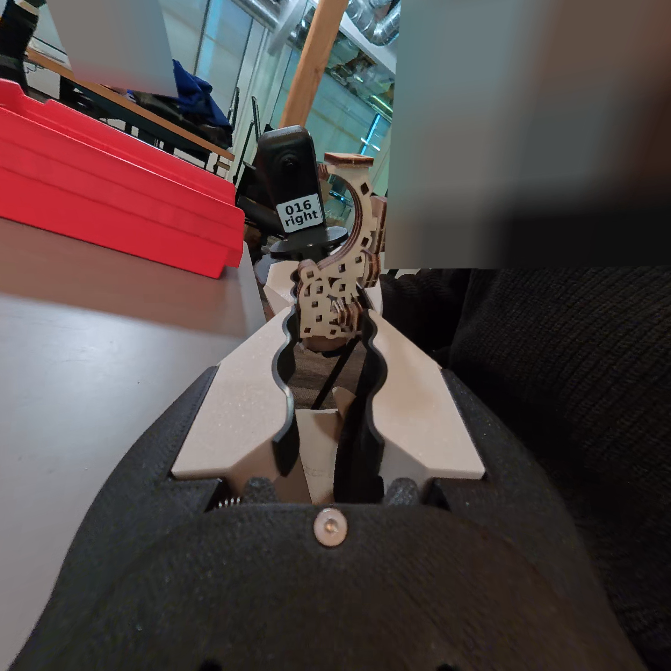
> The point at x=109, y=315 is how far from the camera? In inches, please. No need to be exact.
10 in
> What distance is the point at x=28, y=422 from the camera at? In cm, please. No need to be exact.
15 cm
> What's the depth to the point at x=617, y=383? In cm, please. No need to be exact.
16 cm
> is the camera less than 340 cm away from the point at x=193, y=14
no
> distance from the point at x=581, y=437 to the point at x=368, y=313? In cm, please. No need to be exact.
17 cm
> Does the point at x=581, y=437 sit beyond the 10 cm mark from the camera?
yes
